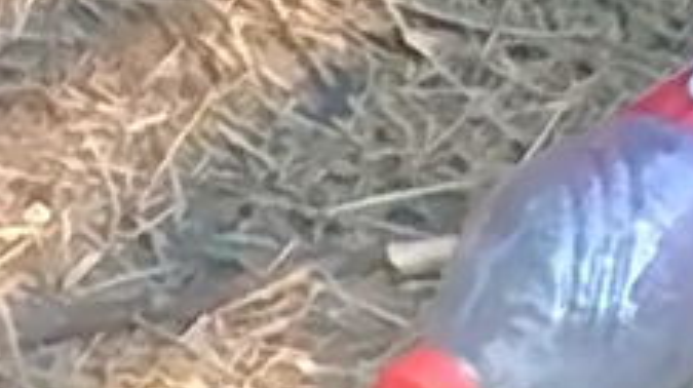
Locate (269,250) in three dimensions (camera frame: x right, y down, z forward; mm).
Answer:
(-27, 20, 629)

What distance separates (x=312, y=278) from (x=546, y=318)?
0.10 m

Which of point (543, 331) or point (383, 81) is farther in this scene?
point (383, 81)

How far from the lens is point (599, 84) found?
0.72m

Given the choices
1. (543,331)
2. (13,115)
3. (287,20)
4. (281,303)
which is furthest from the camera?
(287,20)

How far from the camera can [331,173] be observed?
0.68 meters

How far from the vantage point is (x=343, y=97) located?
28.29 inches

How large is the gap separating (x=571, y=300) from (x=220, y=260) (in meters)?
0.14

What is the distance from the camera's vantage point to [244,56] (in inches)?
28.72

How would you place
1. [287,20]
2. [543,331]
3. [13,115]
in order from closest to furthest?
[543,331], [13,115], [287,20]

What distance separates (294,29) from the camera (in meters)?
0.74

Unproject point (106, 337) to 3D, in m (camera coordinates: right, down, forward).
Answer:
(-0.078, 0.047, 0.581)

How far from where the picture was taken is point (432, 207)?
0.65 metres

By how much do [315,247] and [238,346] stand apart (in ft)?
0.21

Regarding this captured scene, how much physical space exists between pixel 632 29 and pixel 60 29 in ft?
0.77

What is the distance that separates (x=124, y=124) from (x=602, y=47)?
0.659ft

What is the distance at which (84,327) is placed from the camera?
58.6 centimetres

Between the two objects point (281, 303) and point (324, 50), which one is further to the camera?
point (324, 50)

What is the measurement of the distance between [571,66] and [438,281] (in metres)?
0.15

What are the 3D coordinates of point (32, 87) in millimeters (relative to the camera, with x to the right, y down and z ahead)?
(-120, -41, 686)

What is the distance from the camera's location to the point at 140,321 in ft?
1.94

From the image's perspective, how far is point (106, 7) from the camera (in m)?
0.74

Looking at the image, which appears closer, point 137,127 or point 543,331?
point 543,331
